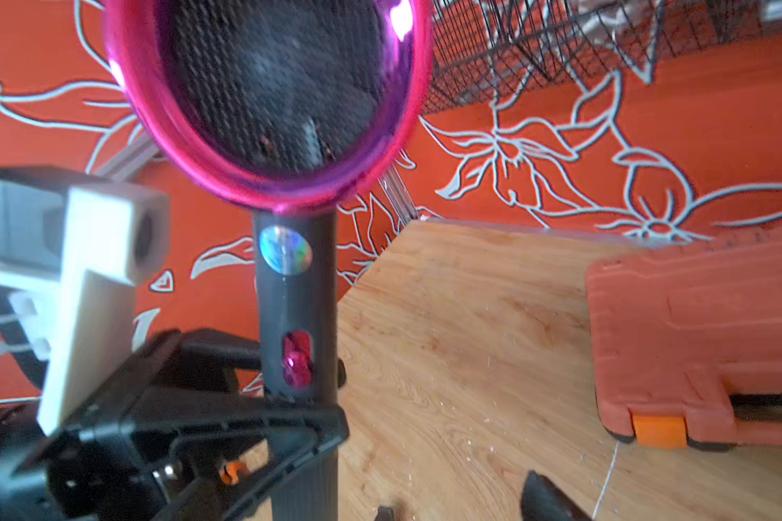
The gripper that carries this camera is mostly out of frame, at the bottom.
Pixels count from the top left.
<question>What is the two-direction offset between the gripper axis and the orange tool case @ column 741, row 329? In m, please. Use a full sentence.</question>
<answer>The in-plane displacement from the gripper axis to the orange tool case @ column 741, row 329 amounts to 0.307 meters to the right and 0.070 meters down.</answer>
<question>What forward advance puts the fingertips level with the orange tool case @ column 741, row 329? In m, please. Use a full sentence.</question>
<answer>In the gripper's forward direction, the gap from the tips to the orange tool case measures 0.194 meters.</answer>
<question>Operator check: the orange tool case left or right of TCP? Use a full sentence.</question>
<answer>Relative to the end effector, the orange tool case falls on the right.</answer>
